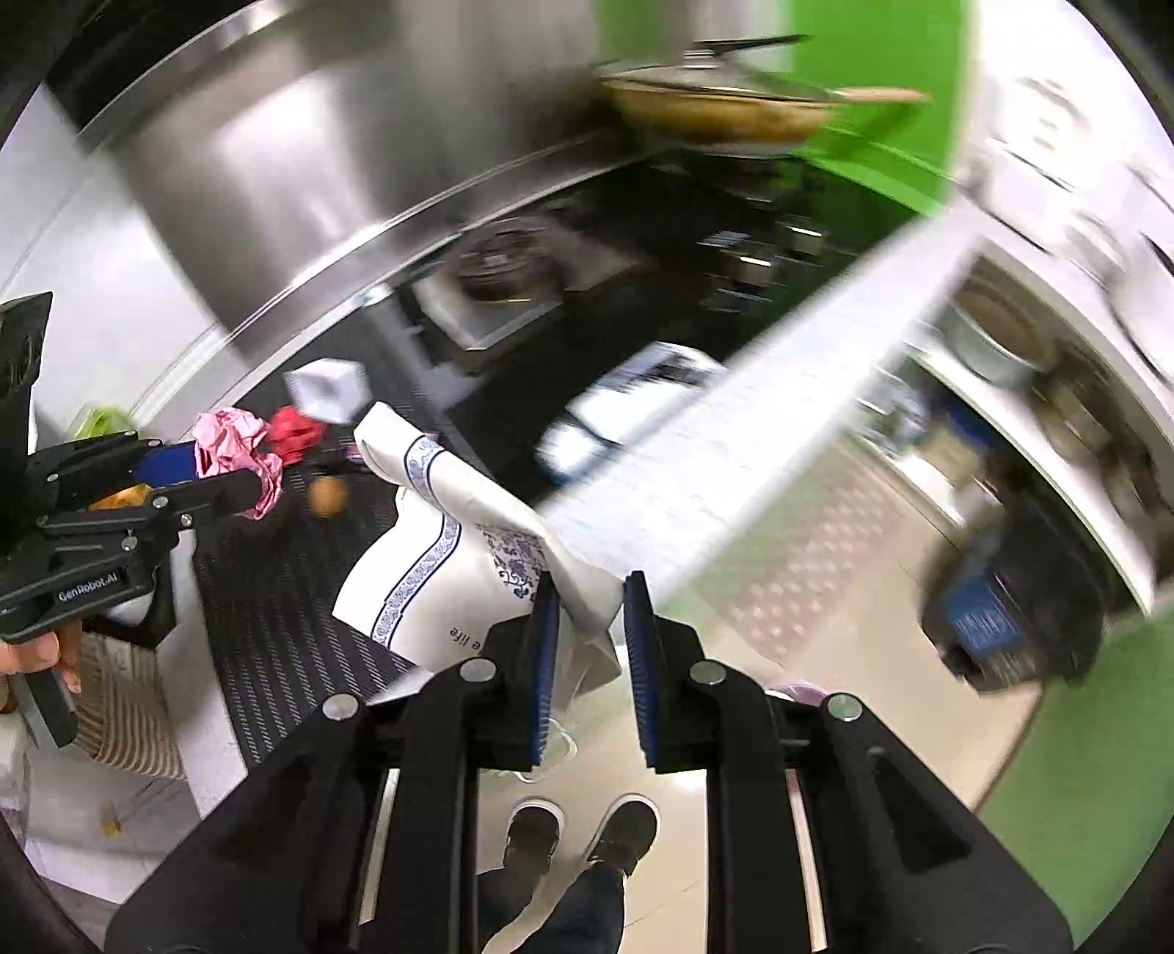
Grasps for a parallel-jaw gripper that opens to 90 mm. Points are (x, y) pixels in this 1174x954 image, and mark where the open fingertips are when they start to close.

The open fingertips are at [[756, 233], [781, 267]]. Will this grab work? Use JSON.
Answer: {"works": false, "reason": "misses"}

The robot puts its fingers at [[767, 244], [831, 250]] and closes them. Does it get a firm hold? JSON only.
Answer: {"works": true}

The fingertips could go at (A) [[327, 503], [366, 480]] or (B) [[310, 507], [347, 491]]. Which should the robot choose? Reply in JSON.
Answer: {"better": "B", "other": "finger_hits_object"}

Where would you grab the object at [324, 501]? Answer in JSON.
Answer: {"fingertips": [[310, 522], [348, 472]]}

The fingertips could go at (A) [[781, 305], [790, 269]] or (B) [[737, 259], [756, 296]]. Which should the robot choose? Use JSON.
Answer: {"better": "B", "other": "slips"}

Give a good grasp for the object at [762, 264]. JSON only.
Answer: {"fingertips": [[709, 265], [796, 285]]}

